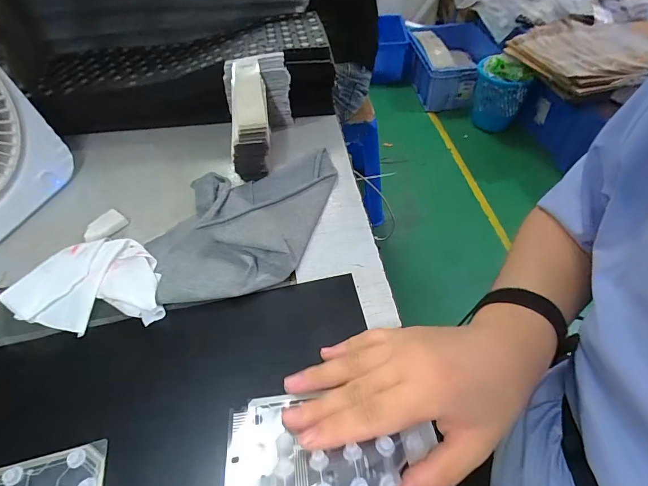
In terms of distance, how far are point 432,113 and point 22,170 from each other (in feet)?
7.801

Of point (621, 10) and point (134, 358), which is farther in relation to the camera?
point (621, 10)

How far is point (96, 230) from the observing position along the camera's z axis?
0.361 m

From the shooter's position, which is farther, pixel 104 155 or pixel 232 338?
pixel 104 155

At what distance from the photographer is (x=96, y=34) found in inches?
22.30

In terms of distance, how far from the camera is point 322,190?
0.382 metres

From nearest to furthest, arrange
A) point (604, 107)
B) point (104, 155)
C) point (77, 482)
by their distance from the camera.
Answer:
point (77, 482)
point (104, 155)
point (604, 107)

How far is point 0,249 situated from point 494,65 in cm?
225.4

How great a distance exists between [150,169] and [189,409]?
0.991 ft

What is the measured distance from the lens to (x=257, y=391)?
270 mm

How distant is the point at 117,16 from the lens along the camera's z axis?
551mm

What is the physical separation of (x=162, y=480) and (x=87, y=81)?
0.458 m

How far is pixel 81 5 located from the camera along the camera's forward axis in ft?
1.743

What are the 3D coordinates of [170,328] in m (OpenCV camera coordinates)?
(-0.125, 0.070, 0.294)

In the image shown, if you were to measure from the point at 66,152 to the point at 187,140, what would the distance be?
0.129 meters

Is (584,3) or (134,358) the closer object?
(134,358)

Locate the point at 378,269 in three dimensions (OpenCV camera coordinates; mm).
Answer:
(50, 24, 323)

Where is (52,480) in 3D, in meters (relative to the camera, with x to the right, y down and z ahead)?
(-0.173, 0.153, 0.231)

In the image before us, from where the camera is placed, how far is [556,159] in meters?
1.848

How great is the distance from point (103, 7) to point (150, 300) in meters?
0.488

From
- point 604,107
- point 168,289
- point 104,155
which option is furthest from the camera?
point 604,107

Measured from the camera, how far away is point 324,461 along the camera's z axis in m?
0.191

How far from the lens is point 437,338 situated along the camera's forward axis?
0.241 meters
